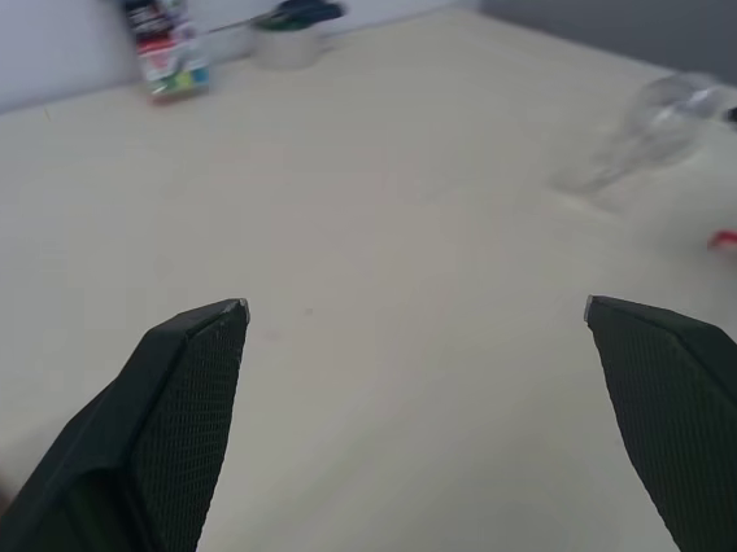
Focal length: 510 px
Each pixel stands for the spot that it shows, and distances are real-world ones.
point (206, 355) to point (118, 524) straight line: 1 in
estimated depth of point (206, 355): 3 in
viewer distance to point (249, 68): 23 in
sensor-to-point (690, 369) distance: 3 in
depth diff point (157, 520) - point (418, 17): -28 in
